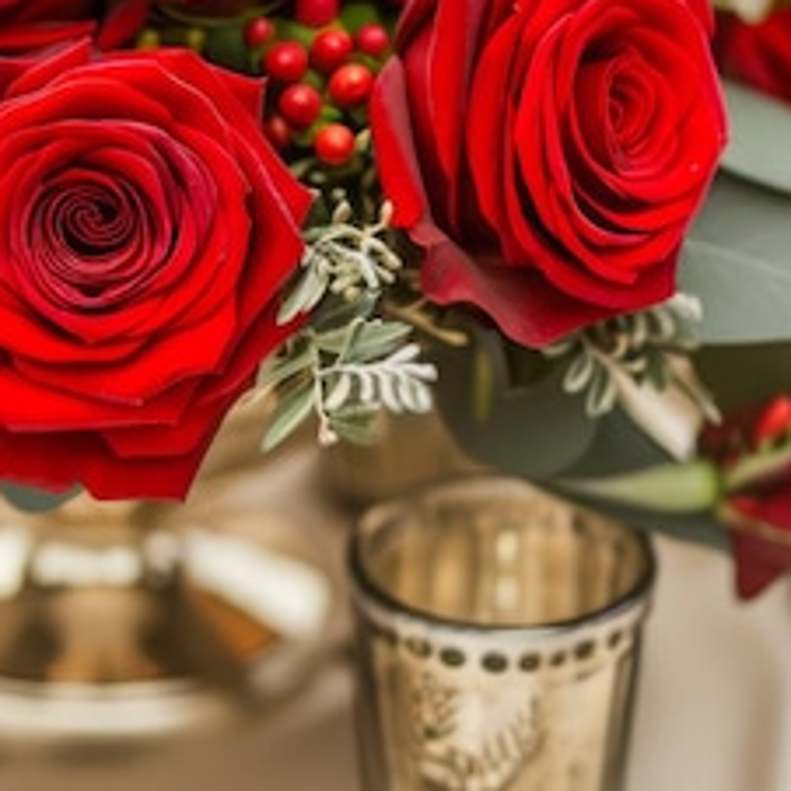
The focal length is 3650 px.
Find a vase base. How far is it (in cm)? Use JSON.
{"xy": [99, 624], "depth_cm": 91.4}
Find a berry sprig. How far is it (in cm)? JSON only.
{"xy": [320, 75], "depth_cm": 77.0}
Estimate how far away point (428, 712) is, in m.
0.804
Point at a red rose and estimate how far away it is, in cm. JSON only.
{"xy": [92, 260], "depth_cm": 72.2}
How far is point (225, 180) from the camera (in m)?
0.721
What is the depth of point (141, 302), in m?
0.717
